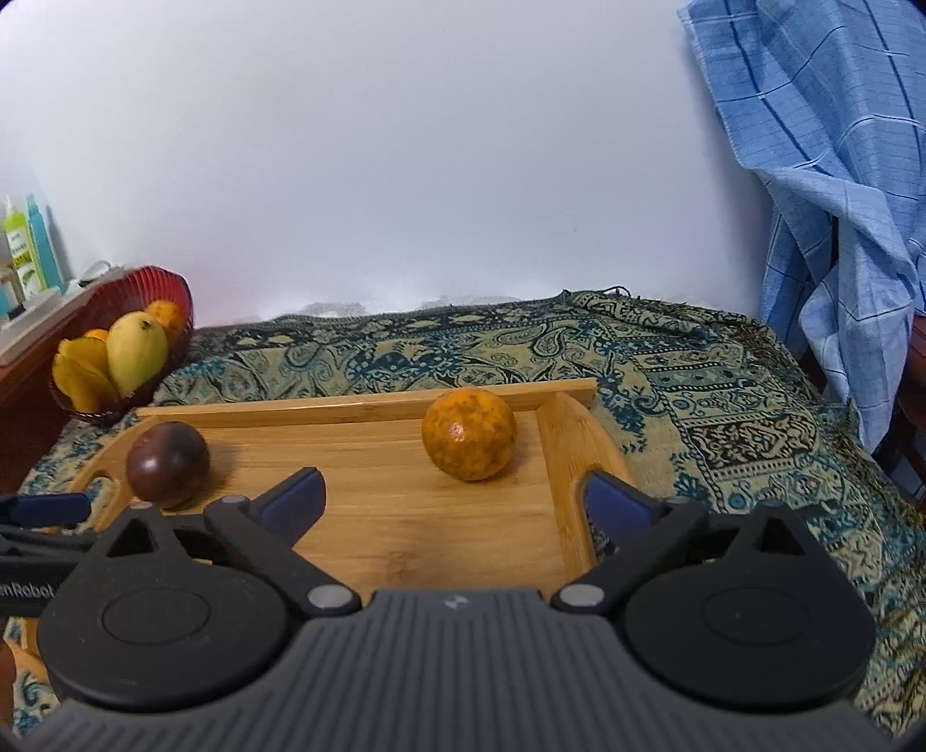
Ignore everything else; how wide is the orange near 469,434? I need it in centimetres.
5.2 centimetres.

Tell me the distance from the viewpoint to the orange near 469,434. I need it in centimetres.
21.9 centimetres.

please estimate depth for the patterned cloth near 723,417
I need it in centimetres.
27.7 centimetres.

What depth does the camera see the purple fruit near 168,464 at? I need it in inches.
8.7 inches.

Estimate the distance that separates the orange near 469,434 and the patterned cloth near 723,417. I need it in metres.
0.200 metres.

